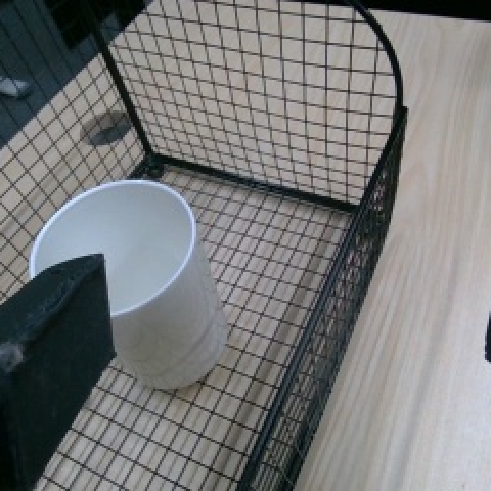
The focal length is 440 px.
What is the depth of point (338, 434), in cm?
23.5
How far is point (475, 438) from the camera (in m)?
0.226
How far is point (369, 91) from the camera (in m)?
0.398
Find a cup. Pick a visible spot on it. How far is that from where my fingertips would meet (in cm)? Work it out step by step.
Where the fingertips would meet: pixel (300, 271), depth: about 11.2 cm
Cup: pixel (127, 221), depth: about 22.7 cm
Ahead = object depth - fingertip depth = 22.7 - 11.2 = 11.5 cm
Right of the fingertips: about -7.7 cm
Down from the fingertips: about -1.8 cm
Straight-line distance = sqrt(ahead^2 + right^2 + down^2) = sqrt(11.5^2 + (-7.7)^2 + (-1.8)^2) = 14.0 cm
